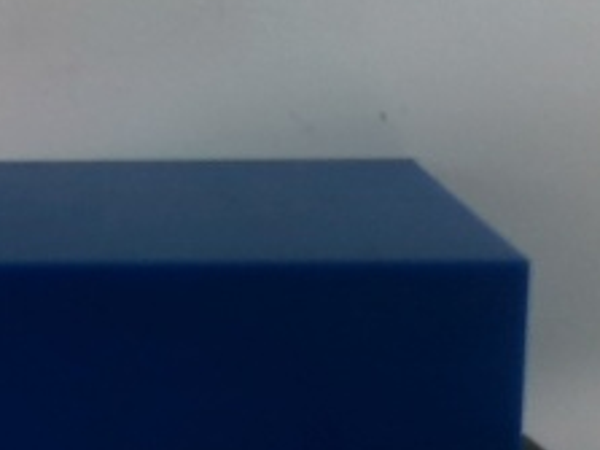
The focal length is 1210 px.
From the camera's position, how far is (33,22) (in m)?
0.14

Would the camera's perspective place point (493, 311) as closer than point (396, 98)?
Yes

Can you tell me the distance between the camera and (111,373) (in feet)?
0.31

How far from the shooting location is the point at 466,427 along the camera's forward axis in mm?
98

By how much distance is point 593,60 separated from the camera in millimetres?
144

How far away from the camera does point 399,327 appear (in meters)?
0.10

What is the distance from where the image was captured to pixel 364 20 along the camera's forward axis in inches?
5.54

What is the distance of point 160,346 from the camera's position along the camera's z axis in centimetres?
9.4

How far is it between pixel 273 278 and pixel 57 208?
2.8 centimetres

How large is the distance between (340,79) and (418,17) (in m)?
0.01

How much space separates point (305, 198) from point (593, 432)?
2.11 inches

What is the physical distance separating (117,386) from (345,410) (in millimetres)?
18

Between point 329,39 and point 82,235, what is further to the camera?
point 329,39

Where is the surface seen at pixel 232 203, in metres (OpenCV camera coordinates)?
(-0.006, -0.002, 0.117)

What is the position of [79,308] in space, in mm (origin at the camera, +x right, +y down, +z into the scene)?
(-17, 7, 93)

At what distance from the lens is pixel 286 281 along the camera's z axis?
3.75 inches

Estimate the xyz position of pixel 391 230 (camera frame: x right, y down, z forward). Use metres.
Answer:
(0.008, 0.000, 0.107)

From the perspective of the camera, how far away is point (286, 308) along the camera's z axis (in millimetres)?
95

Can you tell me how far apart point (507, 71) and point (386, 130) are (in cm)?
1.5

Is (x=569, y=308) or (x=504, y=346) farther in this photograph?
(x=569, y=308)

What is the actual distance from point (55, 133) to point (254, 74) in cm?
2.4
